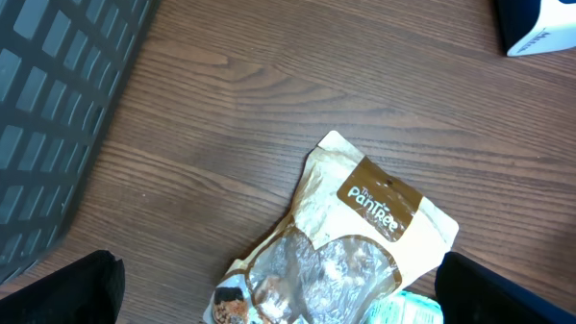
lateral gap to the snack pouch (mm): right: 86
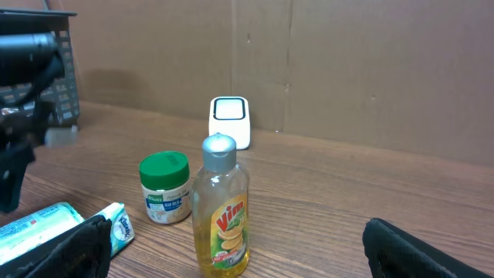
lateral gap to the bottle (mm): left: 23
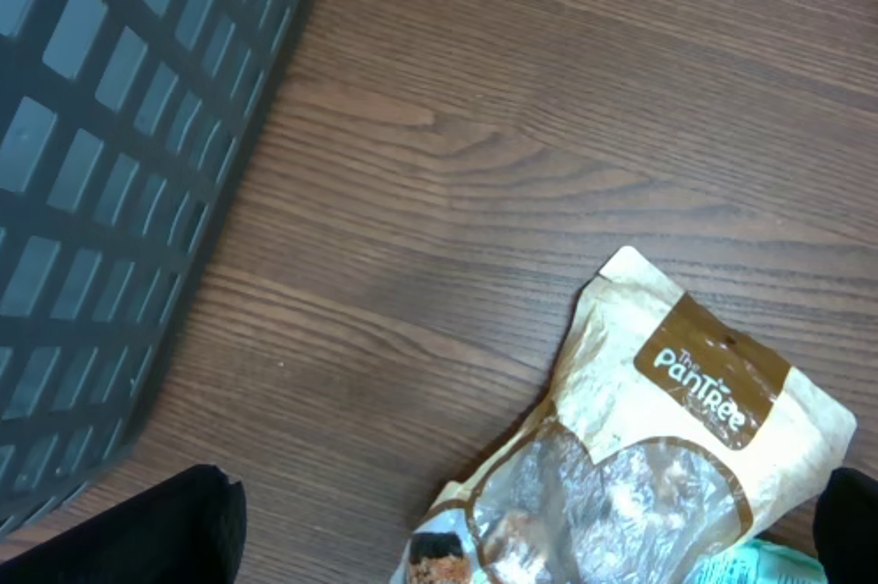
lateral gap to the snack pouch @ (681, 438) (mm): right: 86
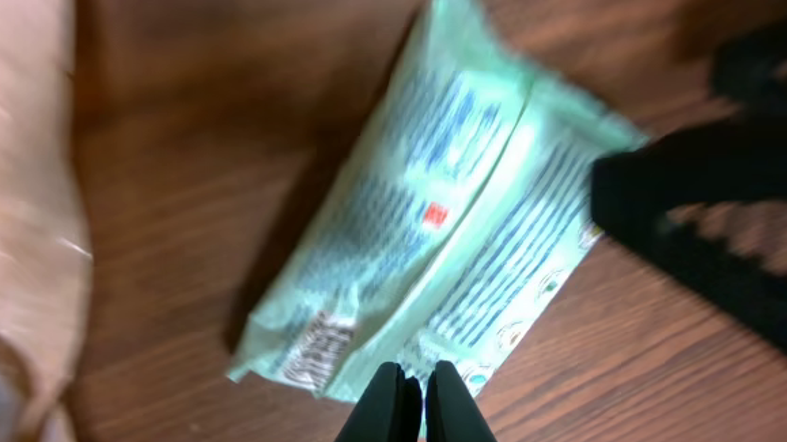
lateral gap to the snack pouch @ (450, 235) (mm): right: 13
